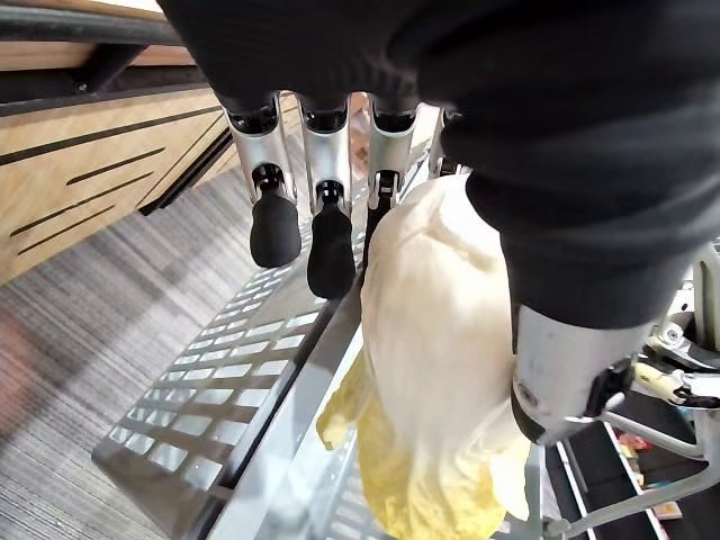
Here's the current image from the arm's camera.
Report the depth value at pixel (504, 187). Report lengths in meters. Answer in JSON. -> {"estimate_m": 0.062}
Report the depth value at pixel (390, 62). Report lengths in meters. Answer in JSON. -> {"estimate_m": 0.063}
Report the depth value at pixel (638, 144). Report lengths in meters. Answer in JSON. -> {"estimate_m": 0.048}
Report the depth value at pixel (385, 227). Report lengths in meters. Answer in JSON. -> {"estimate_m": 0.136}
Report the depth value at pixel (153, 269). Report lengths in meters. Answer in JSON. -> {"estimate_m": 0.935}
Report the depth value at pixel (407, 441). Report lengths in meters. Answer in JSON. -> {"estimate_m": 0.133}
How far is pixel (380, 115) from where the picture was taken? Report lengths in meters. Answer in JSON. -> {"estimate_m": 0.127}
Now find how far pixel (504, 187) is from pixel (638, 144). Report lengths in meters. Answer in JSON. -> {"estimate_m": 0.020}
